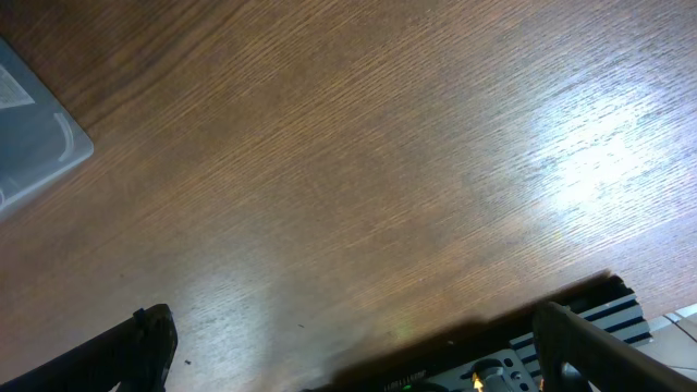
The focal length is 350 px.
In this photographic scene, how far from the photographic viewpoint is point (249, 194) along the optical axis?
27.4 centimetres

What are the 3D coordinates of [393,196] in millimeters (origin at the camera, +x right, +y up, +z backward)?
(37, -1, -268)

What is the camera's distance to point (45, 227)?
29.9 cm

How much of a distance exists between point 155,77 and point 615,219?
1.149ft

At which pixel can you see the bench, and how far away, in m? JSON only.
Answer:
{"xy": [328, 163], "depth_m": 0.260}

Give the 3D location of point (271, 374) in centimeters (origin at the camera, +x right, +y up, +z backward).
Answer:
(-7.5, -18.3, -35.9)

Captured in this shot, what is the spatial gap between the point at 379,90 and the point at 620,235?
0.218 metres

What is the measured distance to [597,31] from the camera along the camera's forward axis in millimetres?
214

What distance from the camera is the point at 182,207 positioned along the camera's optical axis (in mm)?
283

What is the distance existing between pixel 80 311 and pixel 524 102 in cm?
42.8

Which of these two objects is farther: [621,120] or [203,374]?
[203,374]

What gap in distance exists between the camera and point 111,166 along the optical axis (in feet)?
0.889

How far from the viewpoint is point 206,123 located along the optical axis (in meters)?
0.252

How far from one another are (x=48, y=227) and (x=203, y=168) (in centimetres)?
15.7

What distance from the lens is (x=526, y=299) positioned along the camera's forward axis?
301 millimetres

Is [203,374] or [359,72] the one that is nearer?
[359,72]

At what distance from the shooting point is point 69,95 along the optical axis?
0.249m

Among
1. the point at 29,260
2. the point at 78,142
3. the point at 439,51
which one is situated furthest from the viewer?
the point at 29,260
